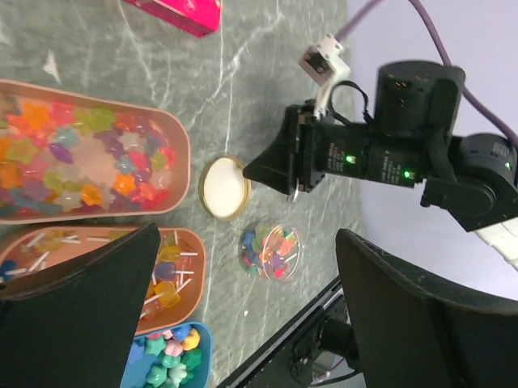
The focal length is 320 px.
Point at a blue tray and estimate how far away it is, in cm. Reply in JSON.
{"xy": [141, 369], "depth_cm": 34.2}
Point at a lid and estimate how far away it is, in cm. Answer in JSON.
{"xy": [225, 190], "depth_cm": 43.1}
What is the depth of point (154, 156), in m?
0.333
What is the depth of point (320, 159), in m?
0.349
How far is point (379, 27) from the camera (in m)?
0.682
